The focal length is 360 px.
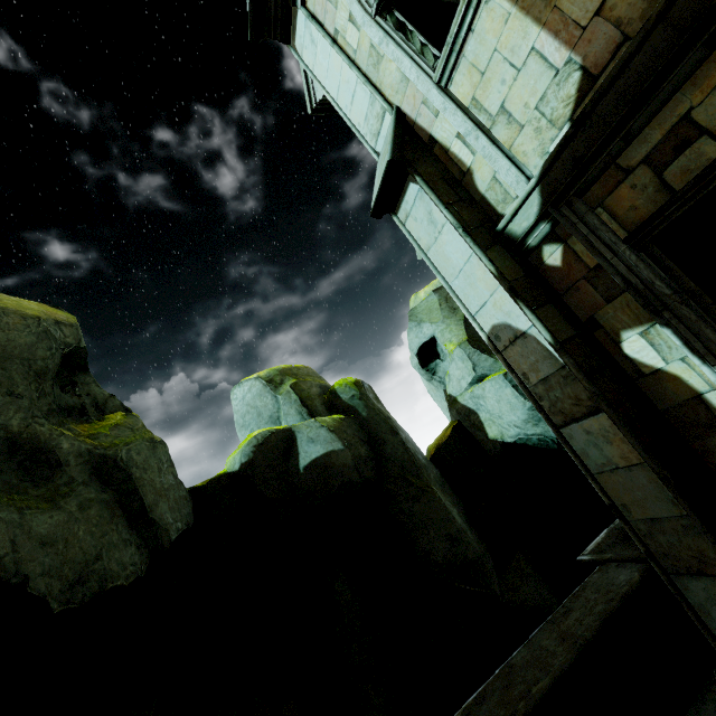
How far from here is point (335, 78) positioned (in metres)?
6.11

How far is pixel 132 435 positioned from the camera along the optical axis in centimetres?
541

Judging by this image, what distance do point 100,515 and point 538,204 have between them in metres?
6.16

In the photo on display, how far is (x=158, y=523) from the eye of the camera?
493 cm

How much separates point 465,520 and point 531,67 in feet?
22.8

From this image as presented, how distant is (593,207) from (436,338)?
5.67 metres

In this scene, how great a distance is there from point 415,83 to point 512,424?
236 inches

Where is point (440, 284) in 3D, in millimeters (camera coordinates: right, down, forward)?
(2422, -2159, 10547)

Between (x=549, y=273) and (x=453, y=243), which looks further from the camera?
(x=453, y=243)

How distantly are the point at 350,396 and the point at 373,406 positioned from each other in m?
0.55

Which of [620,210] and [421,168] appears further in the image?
[421,168]

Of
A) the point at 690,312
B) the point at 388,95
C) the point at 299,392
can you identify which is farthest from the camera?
the point at 299,392

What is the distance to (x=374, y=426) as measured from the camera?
752cm

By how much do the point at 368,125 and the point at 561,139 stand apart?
3468 millimetres

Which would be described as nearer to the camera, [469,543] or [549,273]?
[549,273]

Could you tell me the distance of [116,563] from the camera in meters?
4.20

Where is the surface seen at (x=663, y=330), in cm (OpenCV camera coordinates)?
(276, -25, 323)

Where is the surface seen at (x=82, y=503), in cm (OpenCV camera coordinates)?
(-324, 171, 420)

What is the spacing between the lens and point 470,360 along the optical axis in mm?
7914

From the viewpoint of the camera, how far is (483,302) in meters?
4.40

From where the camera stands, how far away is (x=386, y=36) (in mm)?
4836

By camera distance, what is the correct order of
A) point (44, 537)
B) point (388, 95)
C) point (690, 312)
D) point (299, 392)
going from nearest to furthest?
1. point (690, 312)
2. point (44, 537)
3. point (388, 95)
4. point (299, 392)

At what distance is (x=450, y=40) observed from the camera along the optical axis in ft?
13.3
